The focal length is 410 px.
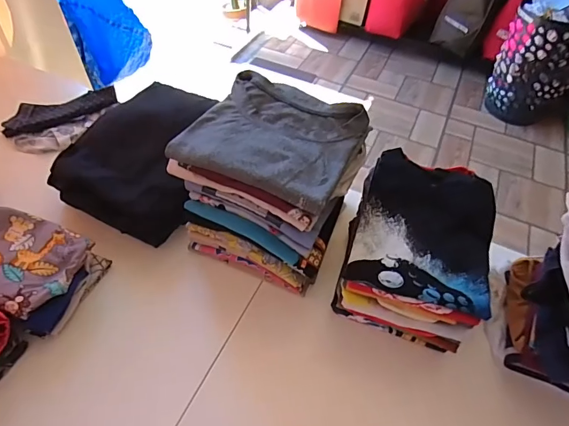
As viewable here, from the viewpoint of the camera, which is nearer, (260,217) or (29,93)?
(260,217)

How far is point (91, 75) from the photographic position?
1324 millimetres

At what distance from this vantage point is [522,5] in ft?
6.389

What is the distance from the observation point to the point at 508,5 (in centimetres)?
218.3

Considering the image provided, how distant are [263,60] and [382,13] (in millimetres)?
777

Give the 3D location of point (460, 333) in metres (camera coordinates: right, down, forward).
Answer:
(0.229, 0.158, 0.540)

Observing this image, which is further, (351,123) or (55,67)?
(55,67)

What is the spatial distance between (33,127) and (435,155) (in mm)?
1743

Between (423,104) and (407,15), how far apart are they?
0.595 metres

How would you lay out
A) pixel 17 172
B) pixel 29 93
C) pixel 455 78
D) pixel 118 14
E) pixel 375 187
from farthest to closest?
pixel 455 78, pixel 118 14, pixel 29 93, pixel 17 172, pixel 375 187

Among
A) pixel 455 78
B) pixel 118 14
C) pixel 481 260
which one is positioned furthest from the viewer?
pixel 455 78

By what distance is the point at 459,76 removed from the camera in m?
2.521

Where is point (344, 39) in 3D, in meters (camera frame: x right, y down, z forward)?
(0.392, -1.137, 2.681)

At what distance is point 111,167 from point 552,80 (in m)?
2.181

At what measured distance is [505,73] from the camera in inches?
83.36

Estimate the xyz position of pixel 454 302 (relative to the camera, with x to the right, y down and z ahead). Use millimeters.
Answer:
(204, 107, 494)

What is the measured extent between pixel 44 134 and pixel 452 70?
241.1 centimetres

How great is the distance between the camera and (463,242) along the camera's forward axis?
1.788 ft

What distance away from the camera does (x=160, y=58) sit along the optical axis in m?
2.282

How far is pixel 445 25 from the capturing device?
2364 mm

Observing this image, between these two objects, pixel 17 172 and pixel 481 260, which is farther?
pixel 17 172

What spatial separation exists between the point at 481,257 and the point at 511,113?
1.980 metres

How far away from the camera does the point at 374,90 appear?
236.2 cm
